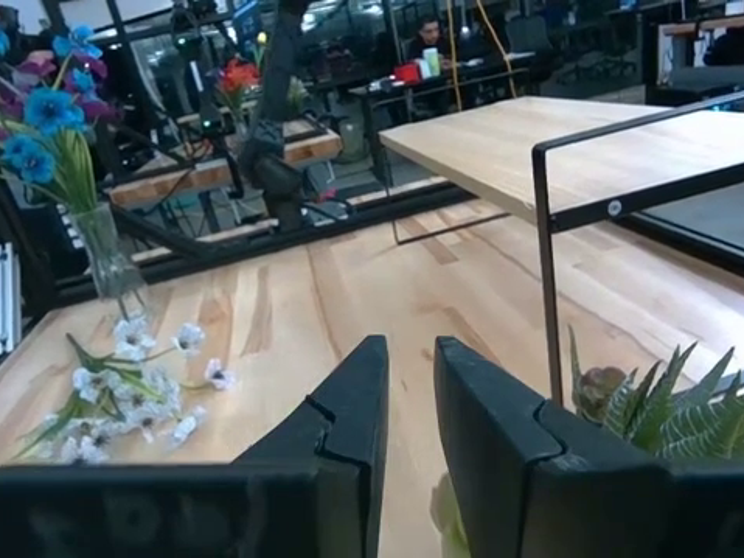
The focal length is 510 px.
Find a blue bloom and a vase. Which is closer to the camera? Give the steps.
Blue bloom: pixel (81, 45), depth ≈ 45.3 cm
Vase: pixel (121, 288), depth ≈ 61.6 cm
Depths: 45.3 < 61.6
Closer to the camera: blue bloom
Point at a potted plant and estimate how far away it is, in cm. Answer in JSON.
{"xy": [667, 421], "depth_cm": 17.6}
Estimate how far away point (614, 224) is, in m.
0.59
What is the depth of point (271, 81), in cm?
68.7
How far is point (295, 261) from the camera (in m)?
0.69
